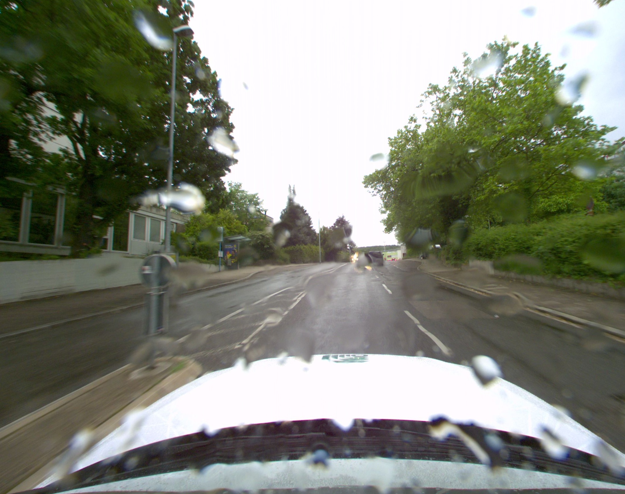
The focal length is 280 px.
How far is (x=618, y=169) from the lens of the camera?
4953 cm

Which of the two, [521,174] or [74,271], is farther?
[521,174]

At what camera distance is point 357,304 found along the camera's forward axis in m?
8.04

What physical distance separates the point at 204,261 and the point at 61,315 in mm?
13552

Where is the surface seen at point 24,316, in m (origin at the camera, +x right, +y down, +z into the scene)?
(-6.78, 1.63, 7.47)

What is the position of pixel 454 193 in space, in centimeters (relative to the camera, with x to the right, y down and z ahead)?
(1020, -374, 1923)

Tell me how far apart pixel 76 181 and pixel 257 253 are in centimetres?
2117

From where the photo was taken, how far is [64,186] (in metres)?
14.5

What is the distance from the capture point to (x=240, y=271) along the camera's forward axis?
74.8 feet

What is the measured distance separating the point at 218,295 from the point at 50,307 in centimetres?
447

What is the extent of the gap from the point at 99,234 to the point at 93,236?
259 millimetres

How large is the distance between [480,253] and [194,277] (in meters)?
17.3

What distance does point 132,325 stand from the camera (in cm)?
666

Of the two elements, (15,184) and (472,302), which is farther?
(15,184)

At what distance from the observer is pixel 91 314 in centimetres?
752

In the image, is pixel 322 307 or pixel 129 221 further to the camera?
pixel 129 221

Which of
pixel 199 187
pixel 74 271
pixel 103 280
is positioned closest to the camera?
pixel 74 271

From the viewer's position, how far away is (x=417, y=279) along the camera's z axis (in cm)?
1438

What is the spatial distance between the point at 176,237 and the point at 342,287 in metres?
16.6

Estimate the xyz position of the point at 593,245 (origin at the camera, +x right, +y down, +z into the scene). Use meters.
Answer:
(8.16, -0.04, 7.38)

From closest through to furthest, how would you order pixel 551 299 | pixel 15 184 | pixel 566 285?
pixel 551 299 < pixel 566 285 < pixel 15 184

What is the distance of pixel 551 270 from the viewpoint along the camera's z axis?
906cm

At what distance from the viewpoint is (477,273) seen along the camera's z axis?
47.7 ft
